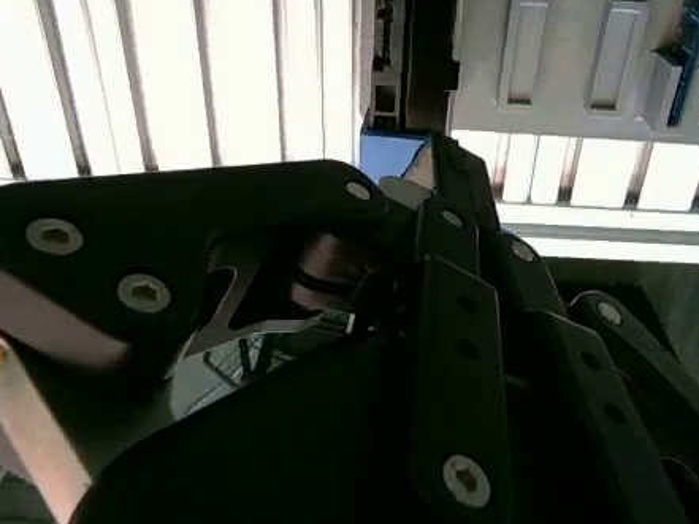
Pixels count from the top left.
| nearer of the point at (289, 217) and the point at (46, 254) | The point at (46, 254) |
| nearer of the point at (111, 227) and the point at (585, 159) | The point at (111, 227) |
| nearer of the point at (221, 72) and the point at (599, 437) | The point at (599, 437) |
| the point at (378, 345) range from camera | 9.1 centimeters |
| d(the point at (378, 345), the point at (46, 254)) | 4.4 centimeters |
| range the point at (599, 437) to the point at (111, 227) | 6.9 centimeters |
